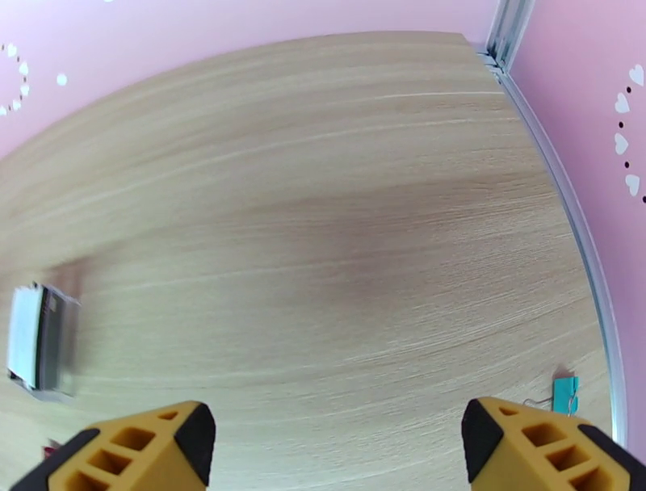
Prompt: Say the depth of pixel (511,253).
Response: about 27.0 centimetres

Prompt: Which is the more distant of pixel (426,125) and pixel (469,245)?
Response: pixel (426,125)

Prompt: Range to pixel (216,337)?
Response: about 25.4 centimetres

Prompt: What distance separates pixel (564,33) from the camera?
Response: about 27.0 centimetres

Prompt: Pixel (136,251) — depth?
Response: about 28.4 centimetres

